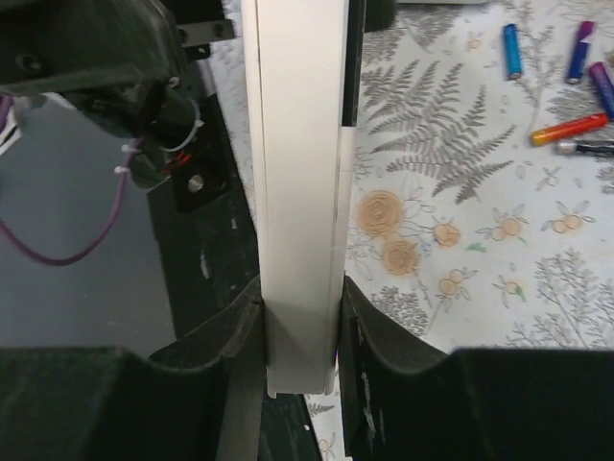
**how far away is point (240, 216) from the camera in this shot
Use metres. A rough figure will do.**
0.38 meters

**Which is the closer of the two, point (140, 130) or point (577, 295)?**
point (577, 295)

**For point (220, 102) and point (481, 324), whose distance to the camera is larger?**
point (220, 102)

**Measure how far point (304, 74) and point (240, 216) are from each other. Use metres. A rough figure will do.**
0.31 meters

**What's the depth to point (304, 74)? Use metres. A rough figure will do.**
0.08 meters

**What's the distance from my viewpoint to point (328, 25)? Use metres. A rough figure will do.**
0.08 meters

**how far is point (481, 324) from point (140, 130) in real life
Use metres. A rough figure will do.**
0.34 meters

